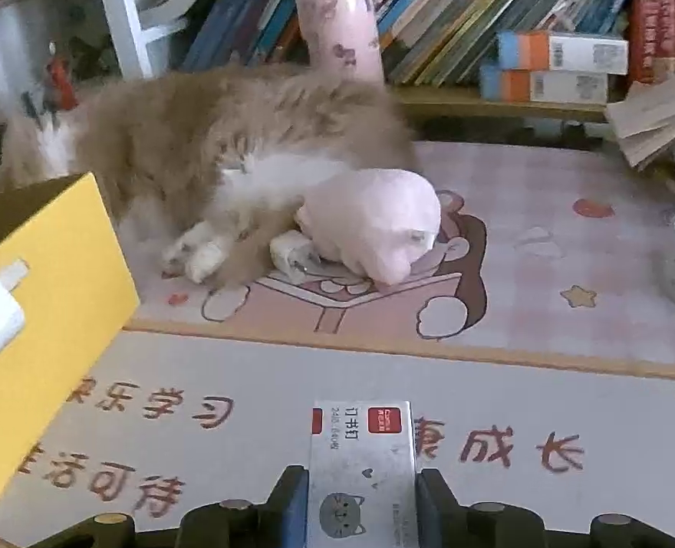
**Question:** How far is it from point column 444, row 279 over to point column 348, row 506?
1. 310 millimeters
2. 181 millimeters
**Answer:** 1. 310 millimeters

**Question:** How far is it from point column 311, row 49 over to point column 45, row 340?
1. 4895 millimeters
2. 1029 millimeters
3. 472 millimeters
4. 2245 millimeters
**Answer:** 3. 472 millimeters

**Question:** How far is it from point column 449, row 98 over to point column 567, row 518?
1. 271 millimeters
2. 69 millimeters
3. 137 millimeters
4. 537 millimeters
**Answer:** 4. 537 millimeters

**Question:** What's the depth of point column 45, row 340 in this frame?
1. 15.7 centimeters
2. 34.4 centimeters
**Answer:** 2. 34.4 centimeters

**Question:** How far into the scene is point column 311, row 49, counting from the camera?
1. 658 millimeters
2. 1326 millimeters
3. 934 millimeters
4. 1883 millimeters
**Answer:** 1. 658 millimeters

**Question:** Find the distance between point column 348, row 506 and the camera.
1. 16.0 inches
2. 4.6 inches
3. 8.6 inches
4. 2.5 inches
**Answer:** 2. 4.6 inches

